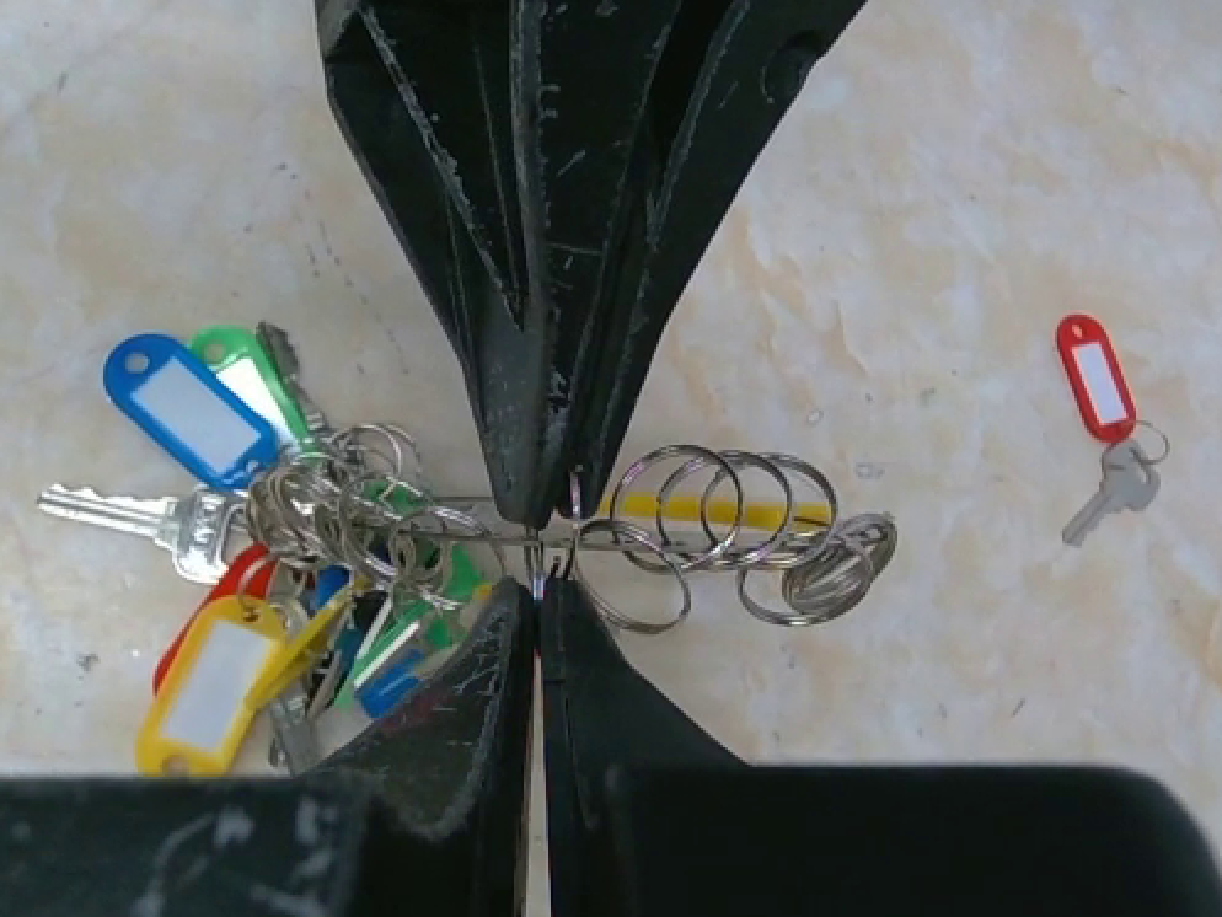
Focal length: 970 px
**To slide the yellow tag seen at (202,714) away from the centre of the photo, which side of it should I push, left or right?**
Right

**If a robot misplaced the red-tagged key seen at (1087,350) onto the blue tag seen at (168,394)'s location, which direction in the image fixes it, right or left?**
Right

**Scanning upward from the bottom edge of the image, which of the red-tagged key seen at (1087,350) or the yellow tag seen at (202,714) do you hit first?**
The yellow tag

**If the blue tag seen at (168,394) gets picked up only if it is not closer to the camera than the red-tagged key seen at (1087,350), does the blue tag seen at (168,394) get picked up?**
No

**If a divider were set up midway between the blue tag seen at (168,394) and the red-tagged key seen at (1087,350), which compartment would the blue tag seen at (168,394) end up in, from the camera's view: left or right?**
Left

**If the gripper traveled in a straight line from the camera to each object, which trip would be longer, the yellow tag seen at (202,714) or the red-tagged key seen at (1087,350)?**
The red-tagged key

